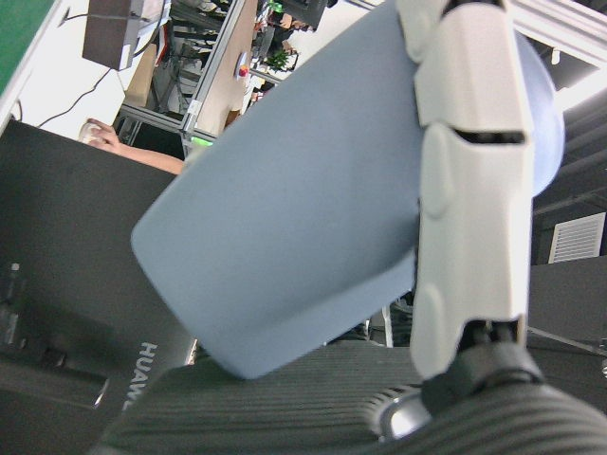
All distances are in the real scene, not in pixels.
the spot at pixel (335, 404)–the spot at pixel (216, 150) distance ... 2.5 in
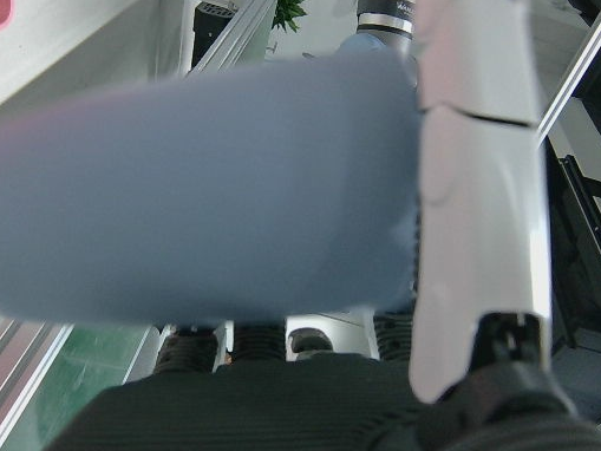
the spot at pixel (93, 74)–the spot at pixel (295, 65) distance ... 30.5 in
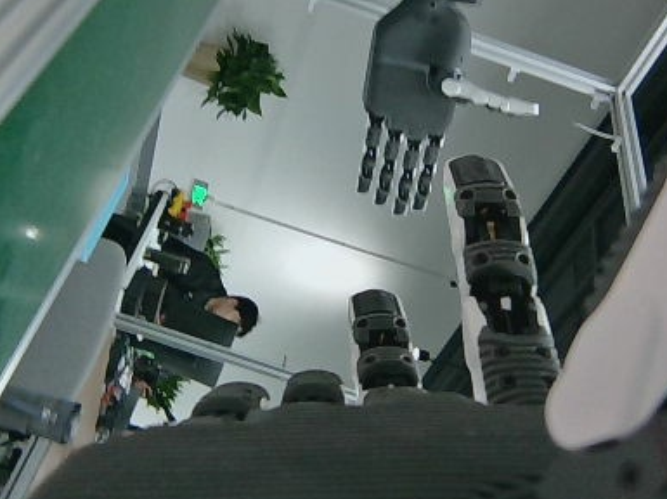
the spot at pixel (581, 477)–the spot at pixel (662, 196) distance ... 1.1 in
